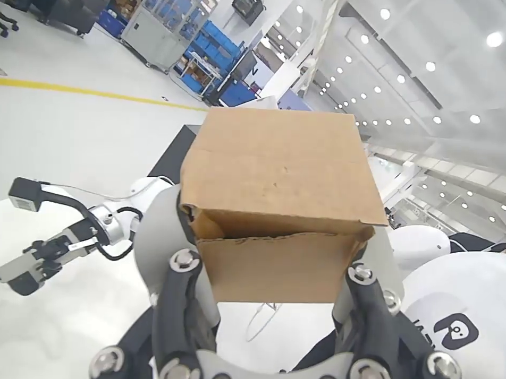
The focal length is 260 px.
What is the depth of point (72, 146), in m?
1.896
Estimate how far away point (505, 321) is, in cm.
19.5
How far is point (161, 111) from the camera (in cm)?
394.3
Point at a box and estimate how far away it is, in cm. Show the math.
Position in the image: (281, 199)
Edge pixels: (181, 205), (382, 205)
Apparent size = 382 − 181 = 201 px
True size ≈ 7.9 cm
Depth = focal length × true size ÷ apparent size = 260 × 7.9 ÷ 201 = 10.2 cm
